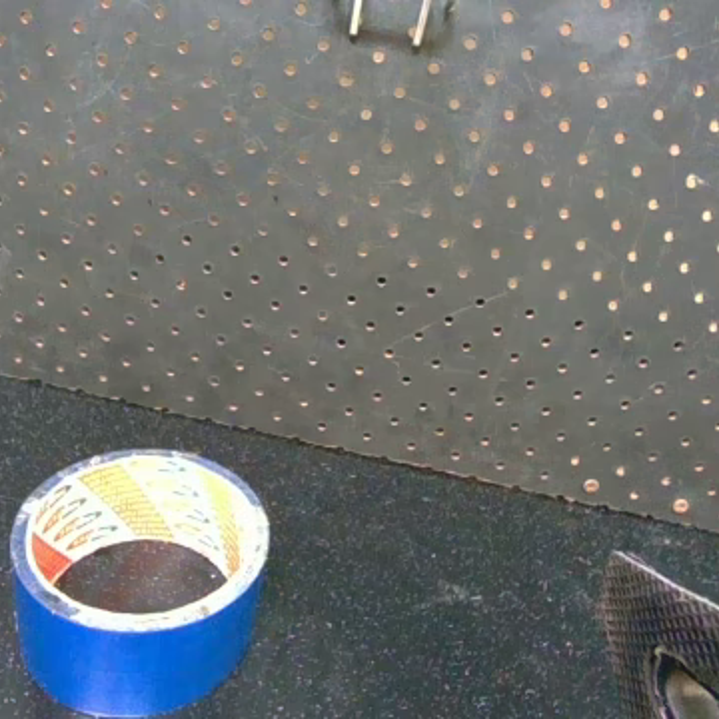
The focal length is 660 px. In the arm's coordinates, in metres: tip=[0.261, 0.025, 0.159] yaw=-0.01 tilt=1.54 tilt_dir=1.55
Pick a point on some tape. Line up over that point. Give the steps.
Tape: pixel (140, 580)
Going straight down, the gripper lands: below the image
Error right in the image ≈ -0.042 m
Error up in the image ≈ 0.124 m
Image right, in the arm's axes = (cos(yaw), sin(yaw)) = (cos(-0.01), sin(-0.01)) = (1.000, -0.010)
Image up, in the arm's axes = (-sin(yaw), cos(yaw)) = (0.010, 1.000)
Move = error right × image right + error up × image up = -0.042 × (1.000, -0.010) + 0.124 × (0.010, 1.000) = (-0.041, 0.124) m
Target = tip + move = (0.261, 0.025) + (-0.041, 0.124) = (0.220, 0.149) m
Length of the move = √((-0.041)² + 0.124²) = 0.131 m
Lined up already (within 0.02 m)? 0.131 ≥ 0.02, so no
